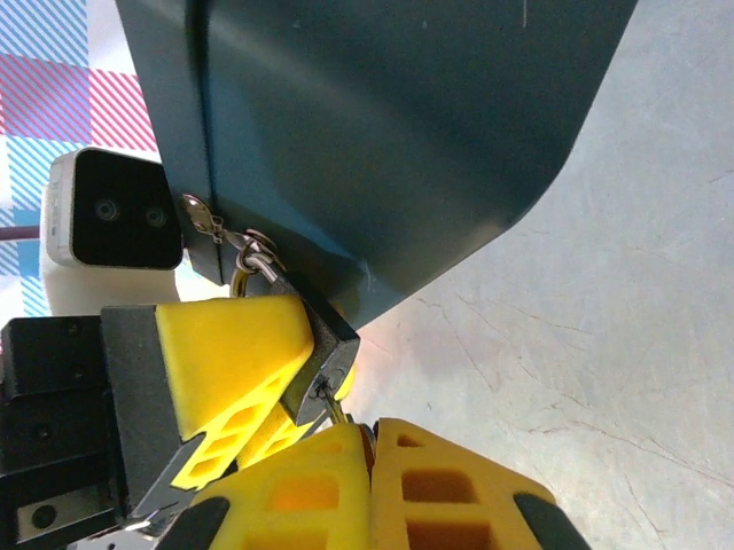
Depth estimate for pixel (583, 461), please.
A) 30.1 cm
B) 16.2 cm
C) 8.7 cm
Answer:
B
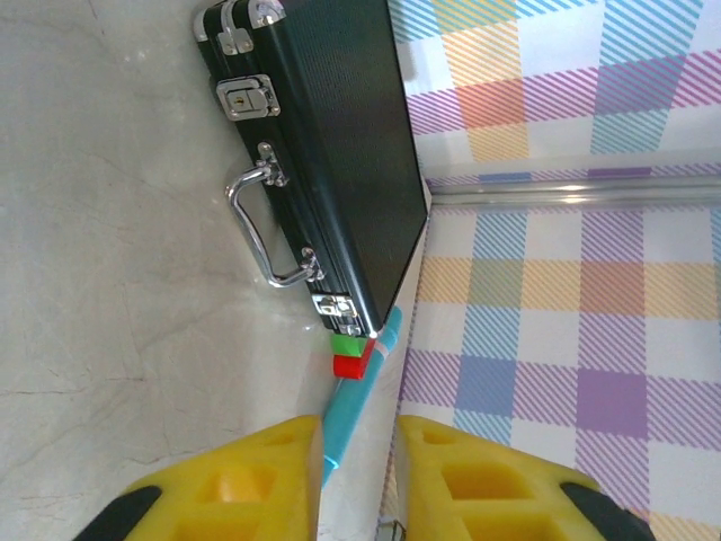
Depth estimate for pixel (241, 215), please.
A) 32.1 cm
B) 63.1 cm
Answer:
A
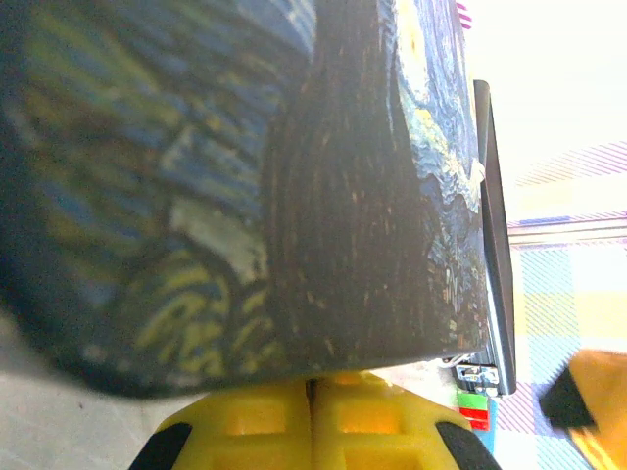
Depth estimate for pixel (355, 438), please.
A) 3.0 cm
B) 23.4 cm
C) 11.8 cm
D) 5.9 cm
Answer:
D
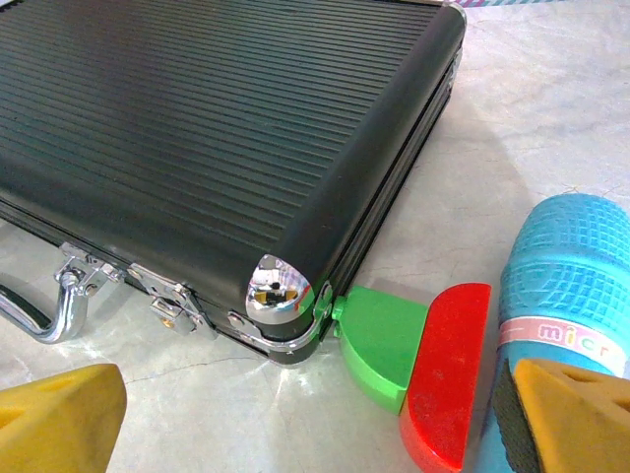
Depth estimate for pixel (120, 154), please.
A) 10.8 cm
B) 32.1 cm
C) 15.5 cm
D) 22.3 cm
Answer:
C
